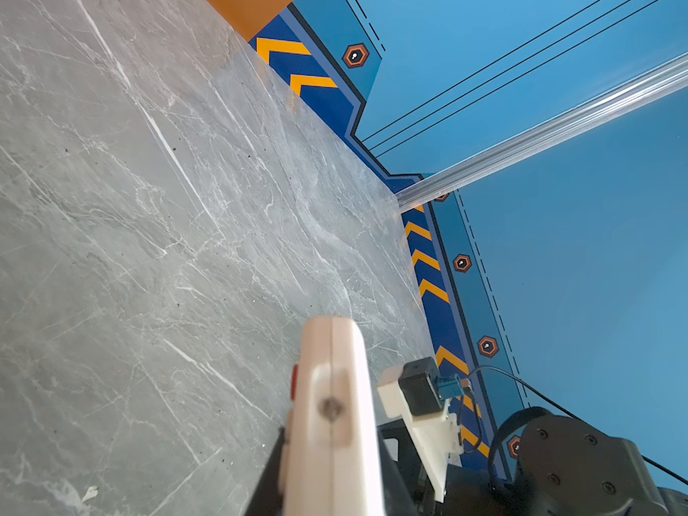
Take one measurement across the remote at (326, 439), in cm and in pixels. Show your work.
Real size ≈ 1.6 cm
Edges: (285, 439), (377, 439)
Size in pixels = 377 - 285 = 92 px
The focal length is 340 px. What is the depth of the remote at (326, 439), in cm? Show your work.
Depth = focal length · real size / size in pixels = 340 · 1.6 / 92 = 5.9 cm
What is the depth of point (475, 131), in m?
0.808
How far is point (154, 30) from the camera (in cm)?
35.2
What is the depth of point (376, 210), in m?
0.766
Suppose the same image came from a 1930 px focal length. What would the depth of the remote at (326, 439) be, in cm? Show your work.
Depth = focal length · real size / size in pixels = 1930 · 1.6 / 92 = 33.6 cm
